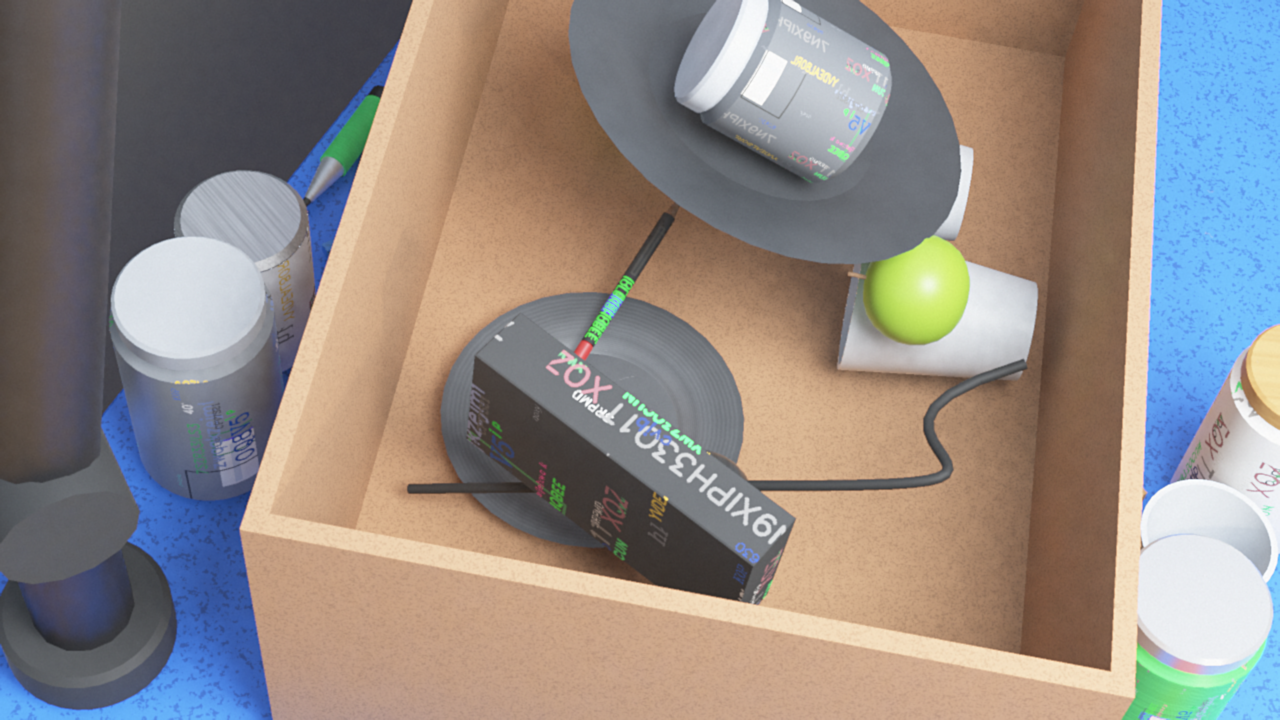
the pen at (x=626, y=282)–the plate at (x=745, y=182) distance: 14 cm
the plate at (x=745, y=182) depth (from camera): 114 cm
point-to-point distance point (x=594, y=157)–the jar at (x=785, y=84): 28 cm
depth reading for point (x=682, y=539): 104 cm
